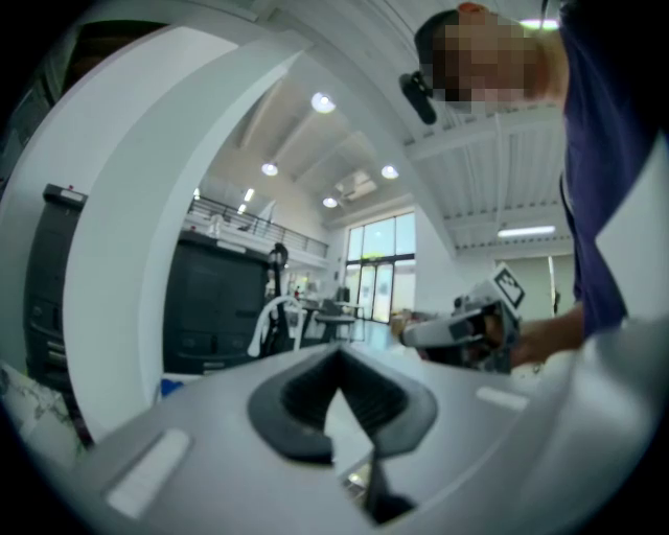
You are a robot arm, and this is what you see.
What's the distance between the spot at pixel x=212, y=330 and the spot at pixel x=298, y=248? [m]
=> Looks like 6.43m.
What's the distance between the spot at pixel x=359, y=301 and the spot at pixel x=208, y=312? [m]
=> Looks like 5.96m.
What's the distance between the spot at pixel x=387, y=250 and the spot at pixel x=413, y=232? [m]
=> Looks like 1.18m.
Which would the camera see as farther away: the spot at pixel x=348, y=189 or the spot at pixel x=212, y=330?
=> The spot at pixel x=348, y=189 is the more distant one.
What's the z-distance of the spot at pixel x=208, y=312 from the camera? [m]
=> Roughly 0.57m from the viewpoint.
Depth-wise, the spot at pixel x=413, y=232 or the spot at pixel x=298, y=248: which comes first?
=> The closer one is the spot at pixel x=413, y=232.
What's the camera depth reading for the spot at pixel x=387, y=250? [m]
=> Looks like 5.88m.
How far does the camera sit from the spot at pixel x=359, y=301? [m]
=> Close to 6.25m.
